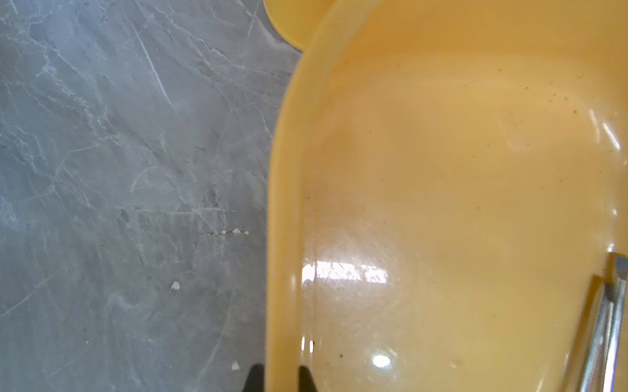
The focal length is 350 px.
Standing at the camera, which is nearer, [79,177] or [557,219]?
[557,219]

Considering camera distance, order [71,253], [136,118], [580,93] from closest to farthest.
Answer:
[580,93] < [71,253] < [136,118]

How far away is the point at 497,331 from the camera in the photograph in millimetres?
154

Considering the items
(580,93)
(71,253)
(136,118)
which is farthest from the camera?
(136,118)

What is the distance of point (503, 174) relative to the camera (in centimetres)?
14.9

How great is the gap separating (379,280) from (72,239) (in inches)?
6.22

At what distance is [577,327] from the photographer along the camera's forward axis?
0.157m

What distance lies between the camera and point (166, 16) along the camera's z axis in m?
0.211

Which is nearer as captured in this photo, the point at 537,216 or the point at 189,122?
the point at 537,216

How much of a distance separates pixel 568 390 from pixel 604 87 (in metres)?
0.113

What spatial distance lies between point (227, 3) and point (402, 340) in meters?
0.208

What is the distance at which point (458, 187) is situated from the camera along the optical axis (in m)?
0.147

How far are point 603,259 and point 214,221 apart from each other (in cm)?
17.4

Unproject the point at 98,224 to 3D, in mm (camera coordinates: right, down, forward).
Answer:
(-118, 14, 175)

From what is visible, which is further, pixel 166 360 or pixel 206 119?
pixel 206 119

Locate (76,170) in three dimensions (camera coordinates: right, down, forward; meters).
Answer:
(-0.135, -0.013, 0.181)

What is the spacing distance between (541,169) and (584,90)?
31 millimetres

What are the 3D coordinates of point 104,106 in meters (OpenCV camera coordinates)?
(-0.125, -0.050, 0.192)

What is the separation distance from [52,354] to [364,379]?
15.0 centimetres

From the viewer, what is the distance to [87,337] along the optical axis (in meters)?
0.162

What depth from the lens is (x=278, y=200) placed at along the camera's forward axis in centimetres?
6.7

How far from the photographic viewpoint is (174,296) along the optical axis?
17.2 cm

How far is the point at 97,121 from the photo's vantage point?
0.189 m
